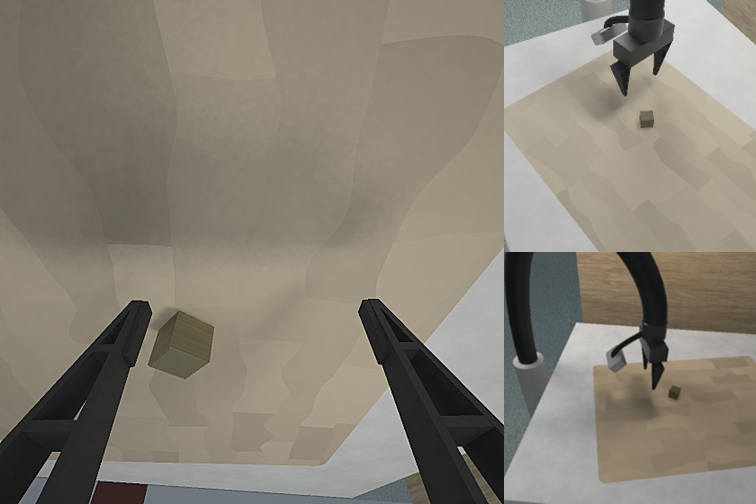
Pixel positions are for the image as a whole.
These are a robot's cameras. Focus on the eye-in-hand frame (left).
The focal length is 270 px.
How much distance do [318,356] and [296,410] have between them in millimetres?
96

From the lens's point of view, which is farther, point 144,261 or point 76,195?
point 144,261

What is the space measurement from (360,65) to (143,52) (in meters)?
0.07

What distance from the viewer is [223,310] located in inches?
6.46

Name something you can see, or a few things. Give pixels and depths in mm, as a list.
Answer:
- cube (182, 346): 149 mm

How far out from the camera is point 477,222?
0.12 metres

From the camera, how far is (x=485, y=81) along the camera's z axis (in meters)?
0.09

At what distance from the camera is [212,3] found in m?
0.08

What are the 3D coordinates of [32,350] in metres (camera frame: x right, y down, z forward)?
(-0.156, 0.070, 0.193)

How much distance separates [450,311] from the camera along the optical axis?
0.537 ft

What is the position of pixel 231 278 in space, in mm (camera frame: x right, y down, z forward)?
(-11, 14, 147)

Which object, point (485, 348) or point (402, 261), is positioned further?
point (485, 348)

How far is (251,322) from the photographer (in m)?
0.17

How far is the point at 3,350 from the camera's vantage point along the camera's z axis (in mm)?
193

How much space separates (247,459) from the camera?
35.6cm

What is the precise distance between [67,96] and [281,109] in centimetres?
7.4

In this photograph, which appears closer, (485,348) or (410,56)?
(410,56)

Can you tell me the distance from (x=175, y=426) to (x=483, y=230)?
31.1 centimetres
